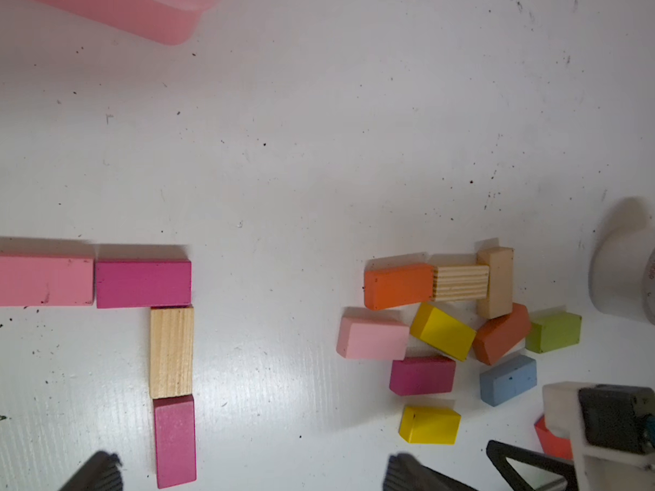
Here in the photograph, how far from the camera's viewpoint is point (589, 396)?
266mm

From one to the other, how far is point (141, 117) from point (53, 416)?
0.195 metres

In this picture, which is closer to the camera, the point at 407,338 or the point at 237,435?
the point at 237,435

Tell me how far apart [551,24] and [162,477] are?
1.611 ft

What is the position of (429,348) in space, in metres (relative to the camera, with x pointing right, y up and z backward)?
(0.091, -0.091, -0.360)

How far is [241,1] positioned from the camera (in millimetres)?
245

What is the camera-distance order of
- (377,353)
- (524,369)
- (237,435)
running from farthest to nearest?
1. (524,369)
2. (377,353)
3. (237,435)

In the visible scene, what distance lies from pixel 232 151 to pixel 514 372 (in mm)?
340

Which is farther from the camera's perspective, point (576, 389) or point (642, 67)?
point (642, 67)

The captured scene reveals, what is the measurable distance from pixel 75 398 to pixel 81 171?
142 millimetres

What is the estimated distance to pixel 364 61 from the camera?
0.296 m

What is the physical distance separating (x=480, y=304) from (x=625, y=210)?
0.223 metres

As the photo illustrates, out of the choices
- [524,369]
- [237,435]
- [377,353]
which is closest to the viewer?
[237,435]

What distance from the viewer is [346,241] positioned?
304mm

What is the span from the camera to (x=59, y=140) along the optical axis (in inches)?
7.73

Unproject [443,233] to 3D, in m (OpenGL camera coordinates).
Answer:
(0.099, 0.009, -0.354)

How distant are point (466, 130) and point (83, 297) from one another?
1.090 feet

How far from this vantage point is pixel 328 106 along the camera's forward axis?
11.22 inches

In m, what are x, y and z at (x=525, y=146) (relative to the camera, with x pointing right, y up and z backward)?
(0.179, 0.086, -0.391)

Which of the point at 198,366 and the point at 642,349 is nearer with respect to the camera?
the point at 198,366

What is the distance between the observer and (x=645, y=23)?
45.4 cm

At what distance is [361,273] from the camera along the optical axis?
0.314m

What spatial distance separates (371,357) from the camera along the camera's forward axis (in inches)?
12.22
